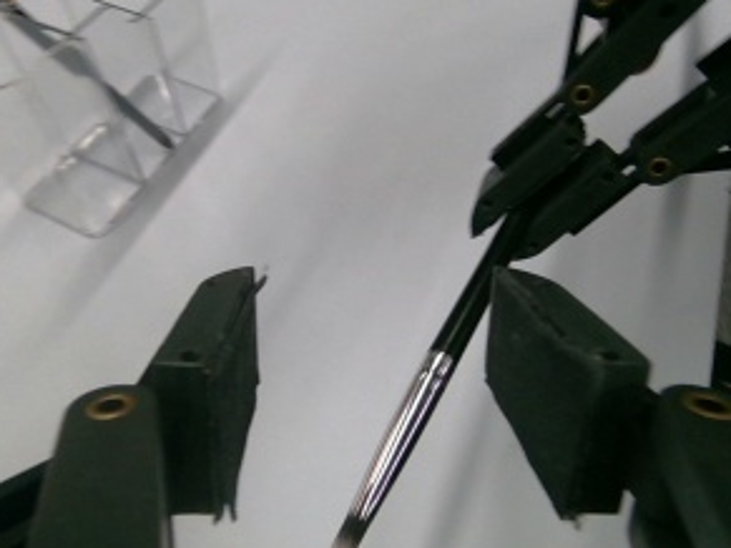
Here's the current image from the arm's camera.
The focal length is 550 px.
### Kindly provide the distance between the spot at (18, 255) and the spot at (330, 544). Give it in cm. Number only.
21.5

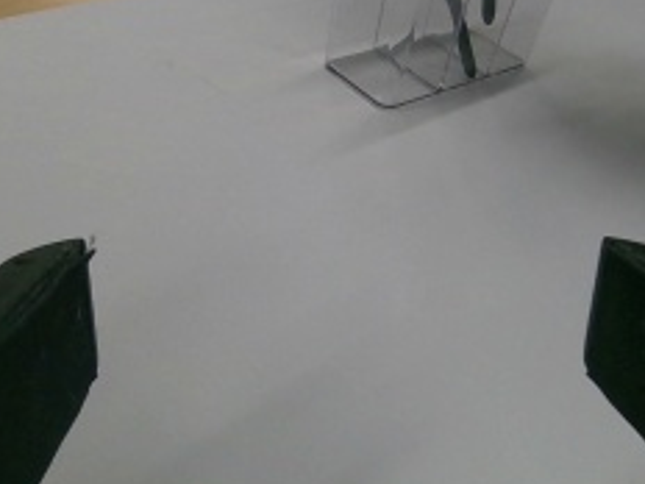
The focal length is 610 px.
### Kindly provide the distance between the spot at (140, 257) and the spot at (593, 148). Give it in cm. Number only.
24.8

